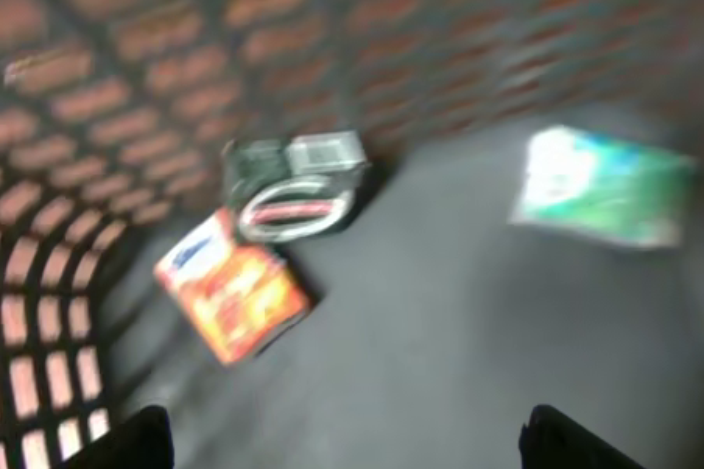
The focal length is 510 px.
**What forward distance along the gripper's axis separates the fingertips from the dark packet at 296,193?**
177 mm

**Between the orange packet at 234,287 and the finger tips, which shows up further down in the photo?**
the finger tips

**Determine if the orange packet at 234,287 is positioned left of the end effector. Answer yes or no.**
yes

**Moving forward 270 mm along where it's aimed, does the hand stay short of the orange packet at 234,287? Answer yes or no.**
no

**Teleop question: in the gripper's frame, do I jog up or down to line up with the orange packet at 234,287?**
down

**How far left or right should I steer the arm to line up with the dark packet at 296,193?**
left 23 mm

